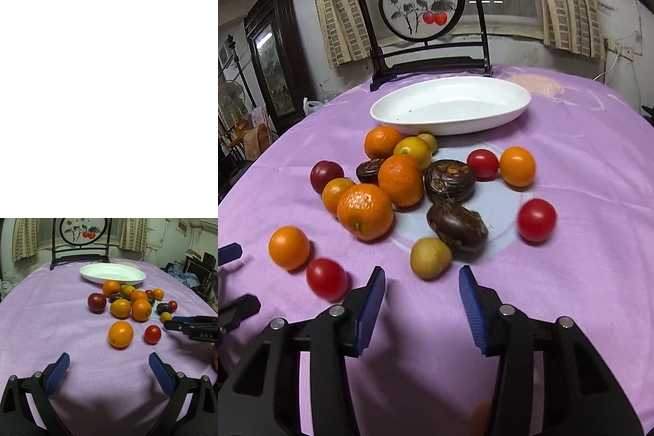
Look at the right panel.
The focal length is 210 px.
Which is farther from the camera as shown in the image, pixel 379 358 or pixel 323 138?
pixel 323 138

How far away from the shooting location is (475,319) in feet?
0.257

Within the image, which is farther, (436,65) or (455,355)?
(436,65)

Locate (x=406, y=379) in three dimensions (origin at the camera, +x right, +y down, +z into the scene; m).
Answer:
(-0.015, 0.089, 0.088)

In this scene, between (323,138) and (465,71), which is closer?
(323,138)

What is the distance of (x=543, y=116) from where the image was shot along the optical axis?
0.271 meters

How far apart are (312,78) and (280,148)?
143.6 cm

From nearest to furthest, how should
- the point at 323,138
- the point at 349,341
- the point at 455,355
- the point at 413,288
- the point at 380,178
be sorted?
the point at 349,341 < the point at 455,355 < the point at 413,288 < the point at 380,178 < the point at 323,138

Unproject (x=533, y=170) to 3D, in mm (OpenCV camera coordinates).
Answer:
(84, -41, 160)

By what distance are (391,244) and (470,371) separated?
4.12 inches

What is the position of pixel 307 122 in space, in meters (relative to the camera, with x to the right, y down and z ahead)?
(-0.319, -0.245, 0.406)

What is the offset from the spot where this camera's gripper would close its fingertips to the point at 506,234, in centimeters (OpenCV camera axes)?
(5.9, -2.6, 1.9)

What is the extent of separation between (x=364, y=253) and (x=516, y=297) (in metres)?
0.113

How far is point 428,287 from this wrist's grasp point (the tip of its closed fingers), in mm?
8

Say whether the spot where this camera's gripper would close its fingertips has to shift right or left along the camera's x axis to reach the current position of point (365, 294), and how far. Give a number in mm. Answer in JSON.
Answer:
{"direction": "left", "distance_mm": 25}

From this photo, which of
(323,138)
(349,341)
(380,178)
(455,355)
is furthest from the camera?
(323,138)

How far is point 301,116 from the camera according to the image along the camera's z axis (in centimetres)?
120.5

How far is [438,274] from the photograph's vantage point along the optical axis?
0.126 meters

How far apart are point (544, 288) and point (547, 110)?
1.041 feet

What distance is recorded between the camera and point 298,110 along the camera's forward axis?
3.879 ft

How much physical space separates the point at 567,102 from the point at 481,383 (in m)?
0.452

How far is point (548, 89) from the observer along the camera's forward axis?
0.353m

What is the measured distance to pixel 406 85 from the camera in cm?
46.8

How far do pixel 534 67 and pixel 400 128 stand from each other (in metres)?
1.092

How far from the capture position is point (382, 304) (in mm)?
122

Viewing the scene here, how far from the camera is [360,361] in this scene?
0.096 m

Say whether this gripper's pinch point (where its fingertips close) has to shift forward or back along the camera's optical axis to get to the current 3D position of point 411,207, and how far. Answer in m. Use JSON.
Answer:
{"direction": "forward", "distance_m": 0.047}
